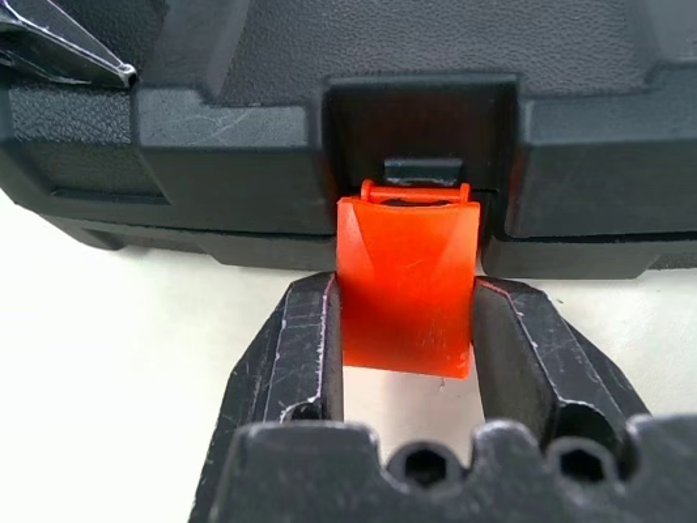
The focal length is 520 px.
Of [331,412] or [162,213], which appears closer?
[331,412]

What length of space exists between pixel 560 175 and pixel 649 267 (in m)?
0.06

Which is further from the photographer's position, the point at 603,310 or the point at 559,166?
the point at 603,310

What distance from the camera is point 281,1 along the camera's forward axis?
0.373 feet

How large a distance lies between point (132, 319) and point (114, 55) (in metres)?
0.08

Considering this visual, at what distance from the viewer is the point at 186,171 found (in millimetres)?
109

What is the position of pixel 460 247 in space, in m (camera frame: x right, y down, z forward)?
(0.022, -0.003, 0.099)

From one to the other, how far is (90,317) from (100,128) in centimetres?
6.7

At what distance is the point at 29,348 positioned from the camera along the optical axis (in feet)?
0.50

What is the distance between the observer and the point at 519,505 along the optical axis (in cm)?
4.6

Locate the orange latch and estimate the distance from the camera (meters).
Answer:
(407, 279), 0.100 meters

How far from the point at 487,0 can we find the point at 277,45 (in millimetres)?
42

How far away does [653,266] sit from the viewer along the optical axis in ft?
0.42

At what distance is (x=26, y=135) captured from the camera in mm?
114

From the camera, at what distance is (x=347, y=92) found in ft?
0.32

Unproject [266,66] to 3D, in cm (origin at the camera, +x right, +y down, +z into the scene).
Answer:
(-1.6, -3.9, 10.4)

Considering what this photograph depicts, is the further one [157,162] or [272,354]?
[157,162]

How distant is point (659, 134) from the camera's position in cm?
8.4
